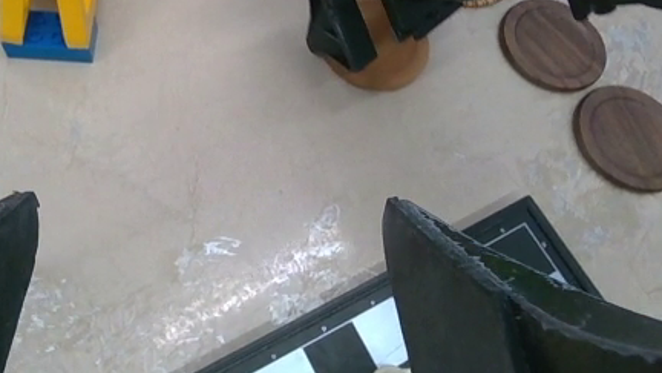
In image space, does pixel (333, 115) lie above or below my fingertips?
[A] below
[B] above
B

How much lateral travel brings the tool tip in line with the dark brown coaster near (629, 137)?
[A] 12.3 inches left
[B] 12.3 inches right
B

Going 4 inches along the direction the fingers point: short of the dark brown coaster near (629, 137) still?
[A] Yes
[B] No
A

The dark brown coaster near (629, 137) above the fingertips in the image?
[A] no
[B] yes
B

